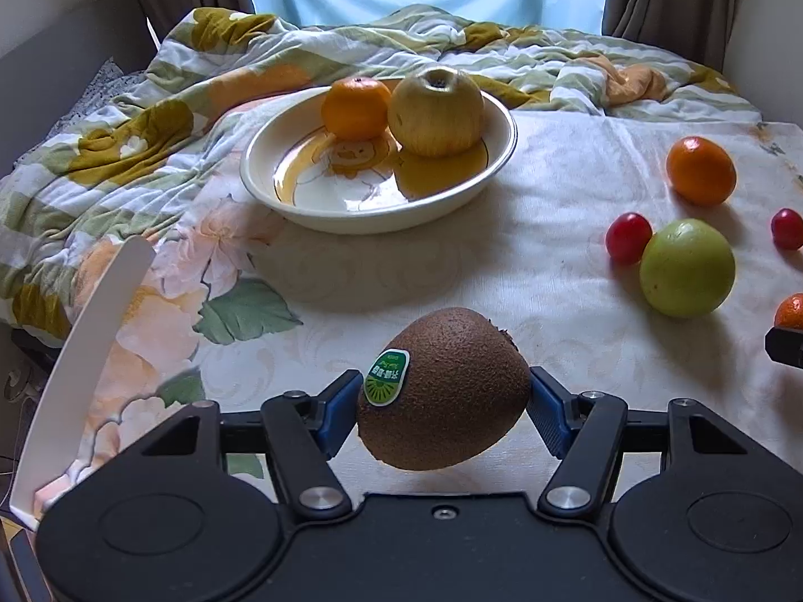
The span of the brown kiwi at (x=464, y=393) from edge to edge is 2.3 inches.
Depth-wise, of the brown kiwi at (x=464, y=393) and the yellow apple at (x=436, y=106), the nearer is the brown kiwi.
